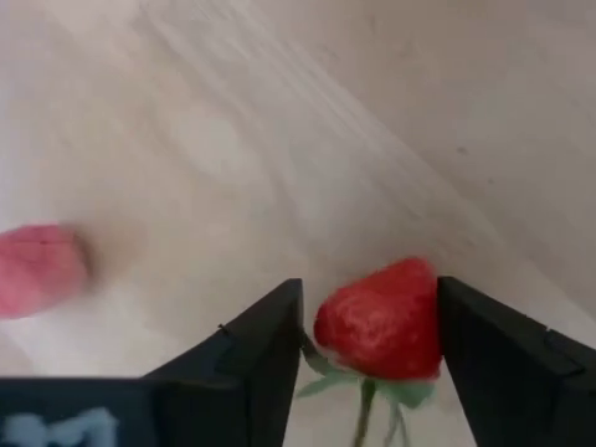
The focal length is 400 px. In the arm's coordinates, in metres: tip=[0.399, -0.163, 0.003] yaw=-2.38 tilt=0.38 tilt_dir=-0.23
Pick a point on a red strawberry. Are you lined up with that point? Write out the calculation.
Red strawberry: at (379, 325)
Where the gripper would land: (368, 294)
Offset right in the image ≈ 0.004 m
Offset up in the image ≈ -0.004 m
Image right, in the arm's axes = (cos(yaw), sin(yaw)) = (cos(-2.38), sin(-2.38)) = (-0.724, -0.690)
Image up, in the arm's axes = (-sin(yaw), cos(yaw)) = (0.690, -0.724)
Move = offset right × image right + offset up × image up = 0.004 × (-0.724, -0.690) + (-0.004) × (0.690, -0.724) = (-0.006, 0.000) m
Goal = tip + move = (0.399, -0.163) + (-0.006, 0.000) = (0.393, -0.163) m
Distance to move = √((-0.006)² + 0.000²) = 0.006 m
Lined up (within 0.02 m)? 0.006 < 0.02, so yes
